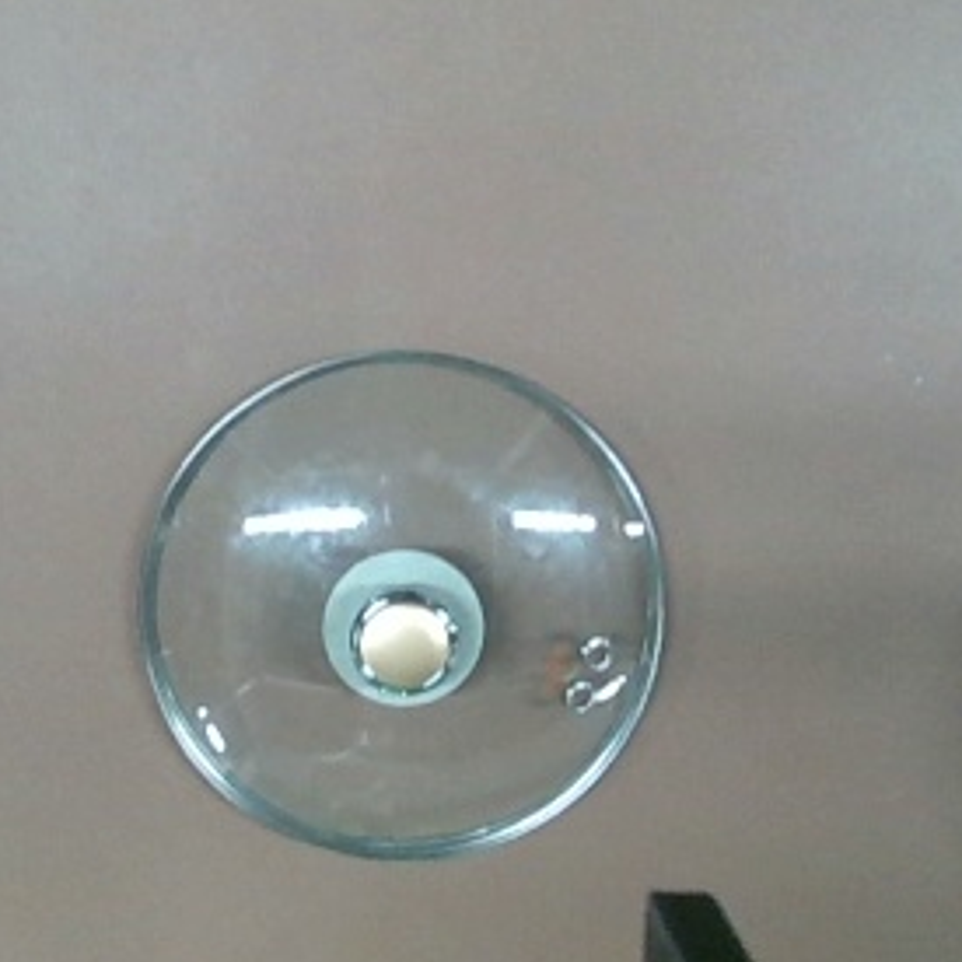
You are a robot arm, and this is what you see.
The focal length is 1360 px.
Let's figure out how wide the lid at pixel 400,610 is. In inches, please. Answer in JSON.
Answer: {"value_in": 9}
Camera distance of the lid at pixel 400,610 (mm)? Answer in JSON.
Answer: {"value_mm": 576}
